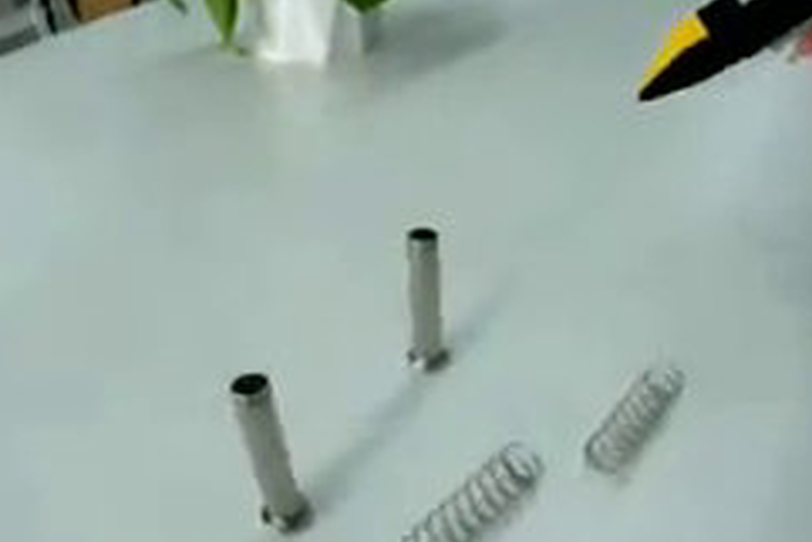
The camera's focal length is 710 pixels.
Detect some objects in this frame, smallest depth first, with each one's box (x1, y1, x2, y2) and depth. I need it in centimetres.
- metal cylindrical pin: [229, 374, 310, 532]; 21.5 cm
- metal spring: [583, 364, 684, 475]; 23.8 cm
- metal cylindrical pin: [408, 229, 448, 370]; 28.1 cm

